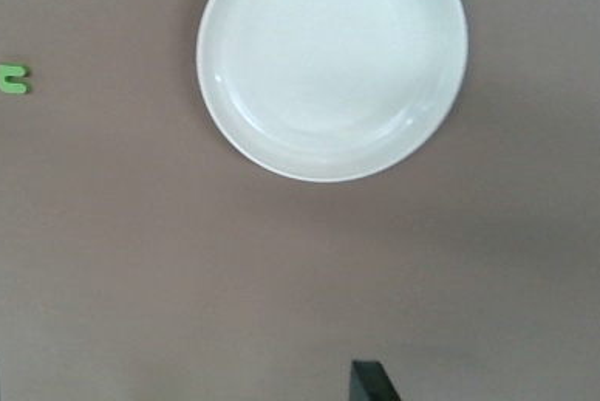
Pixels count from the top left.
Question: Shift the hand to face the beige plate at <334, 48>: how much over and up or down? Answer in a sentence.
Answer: Jog 4.1 in right and 4.2 in up.

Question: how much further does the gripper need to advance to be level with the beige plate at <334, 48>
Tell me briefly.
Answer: Approximately 12.3 in.

